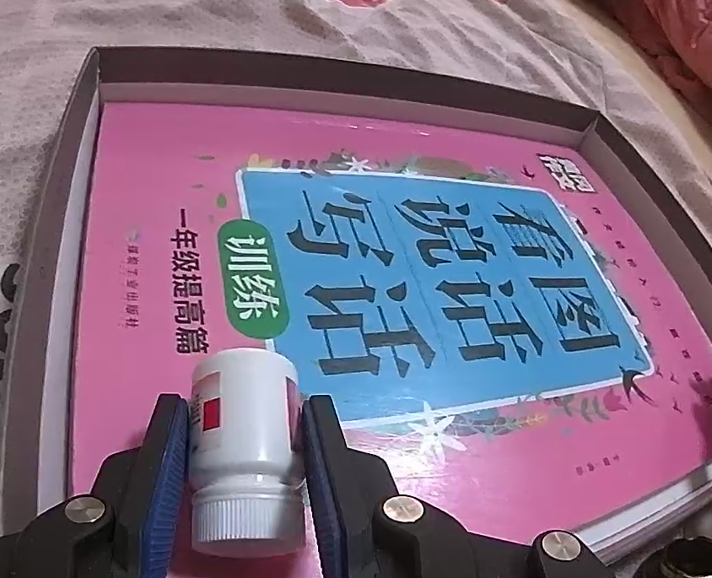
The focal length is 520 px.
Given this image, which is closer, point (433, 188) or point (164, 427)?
point (164, 427)

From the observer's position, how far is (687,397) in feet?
0.665

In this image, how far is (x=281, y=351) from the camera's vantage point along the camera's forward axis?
0.157 m

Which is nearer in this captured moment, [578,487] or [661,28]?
[578,487]

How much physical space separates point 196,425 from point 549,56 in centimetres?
48.0

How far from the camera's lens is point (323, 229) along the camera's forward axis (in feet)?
0.648

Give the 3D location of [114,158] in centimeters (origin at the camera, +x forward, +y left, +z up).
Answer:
(18.8, 9.5, 5.3)

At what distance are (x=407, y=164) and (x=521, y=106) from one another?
0.103 m

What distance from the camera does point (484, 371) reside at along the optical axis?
176mm

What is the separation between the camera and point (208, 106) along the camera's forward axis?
0.742ft

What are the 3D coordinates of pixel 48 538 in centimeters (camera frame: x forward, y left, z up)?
(6.0, 4.3, -3.7)

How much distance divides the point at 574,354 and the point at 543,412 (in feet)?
0.117

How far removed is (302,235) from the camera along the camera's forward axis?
0.630 feet

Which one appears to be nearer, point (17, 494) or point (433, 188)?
point (17, 494)

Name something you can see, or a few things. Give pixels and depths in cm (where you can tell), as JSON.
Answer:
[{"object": "shallow dark-rimmed box", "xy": [56, 221], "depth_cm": 13.7}, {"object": "white pill bottle", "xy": [246, 449], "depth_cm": 10.4}, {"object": "gold-rimmed dark jar", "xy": [693, 575]}]

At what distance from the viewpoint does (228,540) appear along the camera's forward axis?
9.4 centimetres

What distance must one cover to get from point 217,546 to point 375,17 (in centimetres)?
37.5

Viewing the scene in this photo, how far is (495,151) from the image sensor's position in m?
0.282
